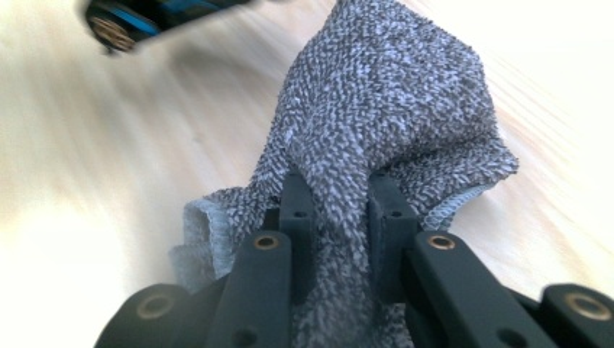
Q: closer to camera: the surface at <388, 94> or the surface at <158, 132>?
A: That's the surface at <388, 94>.
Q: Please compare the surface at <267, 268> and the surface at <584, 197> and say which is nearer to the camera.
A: The surface at <267, 268> is the nearer one.
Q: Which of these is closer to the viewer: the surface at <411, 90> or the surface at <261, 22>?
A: the surface at <411, 90>
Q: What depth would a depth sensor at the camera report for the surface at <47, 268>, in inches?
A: Close to 6.1 in.
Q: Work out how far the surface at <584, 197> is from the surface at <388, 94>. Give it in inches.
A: Roughly 4.7 in in a straight line.
